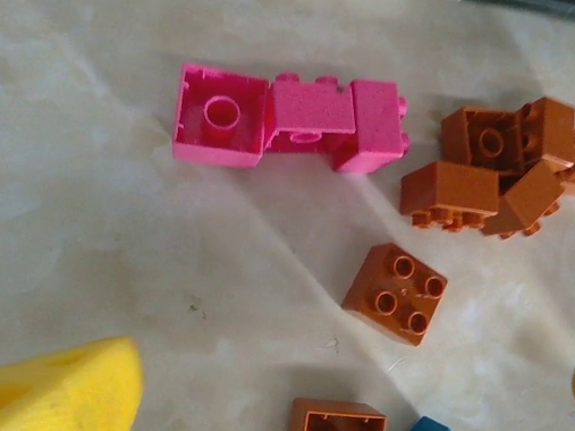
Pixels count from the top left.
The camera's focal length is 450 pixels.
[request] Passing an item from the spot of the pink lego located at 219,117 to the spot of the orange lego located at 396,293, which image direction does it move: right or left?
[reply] right
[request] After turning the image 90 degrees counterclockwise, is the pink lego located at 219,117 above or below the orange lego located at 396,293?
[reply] below
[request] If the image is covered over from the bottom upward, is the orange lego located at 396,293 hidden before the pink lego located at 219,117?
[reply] yes
